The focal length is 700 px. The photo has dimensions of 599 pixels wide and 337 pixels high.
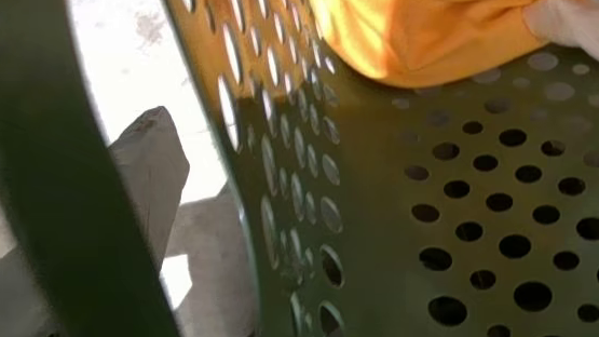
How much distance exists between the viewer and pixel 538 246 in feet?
0.949

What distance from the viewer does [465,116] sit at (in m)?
0.388

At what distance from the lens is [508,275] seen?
277 mm

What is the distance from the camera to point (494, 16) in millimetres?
408

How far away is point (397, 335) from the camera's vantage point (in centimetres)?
25.9

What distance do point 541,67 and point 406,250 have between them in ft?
0.572

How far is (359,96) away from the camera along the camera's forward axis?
403mm

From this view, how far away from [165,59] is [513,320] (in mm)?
323

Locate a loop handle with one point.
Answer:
(41, 143)

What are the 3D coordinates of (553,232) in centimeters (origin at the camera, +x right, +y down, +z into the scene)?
(10.9, 2.8, 29.4)

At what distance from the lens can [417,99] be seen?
407mm

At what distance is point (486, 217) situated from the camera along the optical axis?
316mm

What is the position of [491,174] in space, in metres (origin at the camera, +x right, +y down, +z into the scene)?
(0.096, 0.003, 0.345)
